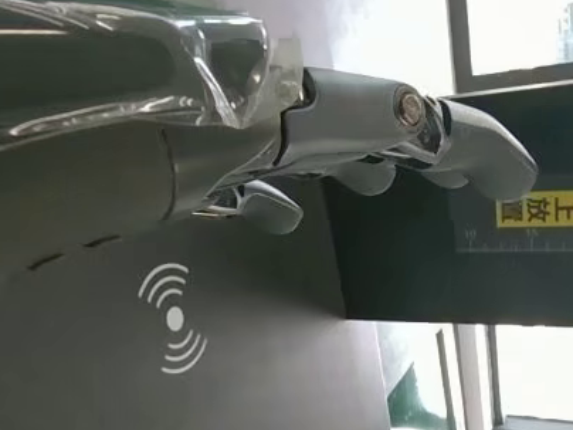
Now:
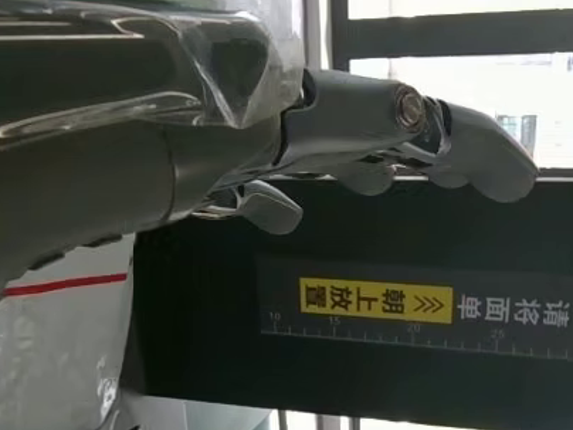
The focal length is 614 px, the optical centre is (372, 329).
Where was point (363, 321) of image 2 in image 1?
[562, 230]
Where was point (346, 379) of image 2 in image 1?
[545, 291]
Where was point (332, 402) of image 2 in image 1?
[531, 314]
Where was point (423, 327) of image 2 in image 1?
out of view
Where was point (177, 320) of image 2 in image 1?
[373, 246]
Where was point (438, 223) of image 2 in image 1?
out of view
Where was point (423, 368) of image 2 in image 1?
out of view
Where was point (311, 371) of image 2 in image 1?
[508, 285]
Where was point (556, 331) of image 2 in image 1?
out of view
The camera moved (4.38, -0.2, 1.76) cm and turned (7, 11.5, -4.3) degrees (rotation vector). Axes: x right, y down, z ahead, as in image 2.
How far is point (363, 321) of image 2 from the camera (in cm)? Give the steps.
Match in image 1: (562, 230)
Lens distortion: small
With the camera's turn undone = (562, 230) rotated by (-7, -11.5, 4.3) degrees = (436, 318)
Shift in x = 436 − 363 = 73 px
Pixels from centre = 436 − 372 = 64 px
Depth = (focal length × move right − pixels from centre × move ahead) ÷ shift = (614 × 4.38 − 64 × 1.76) ÷ 73 = (2689.32 − 112.64) ÷ 73 = 2576.68 ÷ 73 = 35.3 cm
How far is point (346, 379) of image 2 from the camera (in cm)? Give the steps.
Match in image 1: (545, 291)
Lens distortion: small
With the camera's turn undone = (545, 291) rotated by (-7, -11.5, 4.3) degrees = (417, 374)
Shift in x = 417 − 346 = 71 px
Pixels from centre = 417 − 372 = 45 px
Depth = (focal length × move right − pixels from centre × move ahead) ÷ shift = (614 × 4.38 − 45 × 1.76) ÷ 71 = (2689.32 − 79.2) ÷ 71 = 2610.12 ÷ 71 = 36.8 cm
